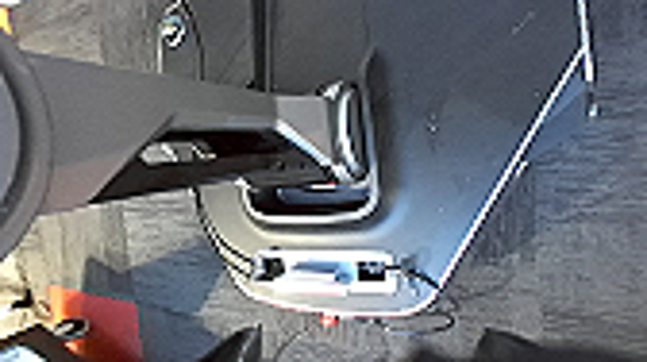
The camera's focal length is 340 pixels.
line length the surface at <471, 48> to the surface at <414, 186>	0.17 meters
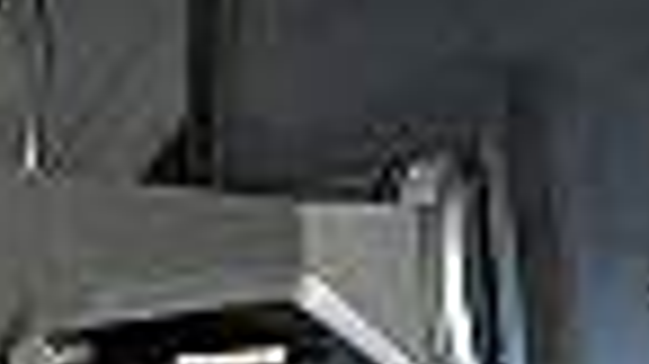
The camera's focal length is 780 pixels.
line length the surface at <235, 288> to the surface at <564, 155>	0.23 meters
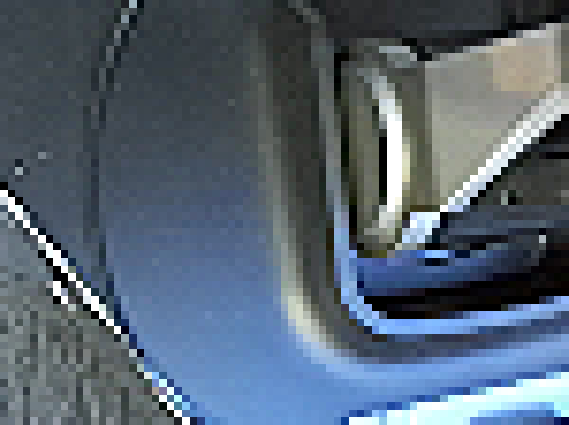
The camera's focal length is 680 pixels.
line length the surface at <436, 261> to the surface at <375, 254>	0.10 meters
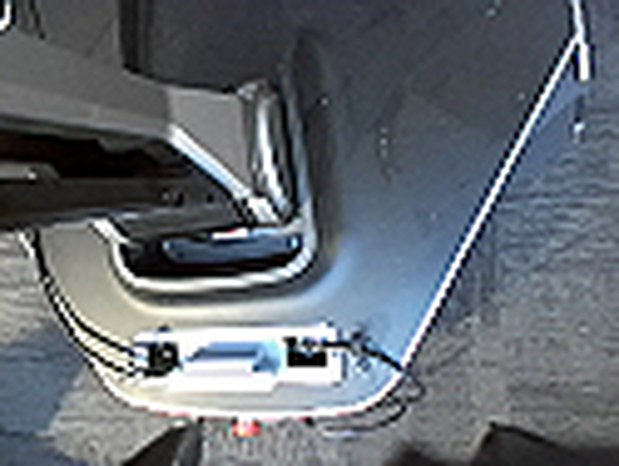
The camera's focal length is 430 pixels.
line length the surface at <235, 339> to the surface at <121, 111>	0.27 meters
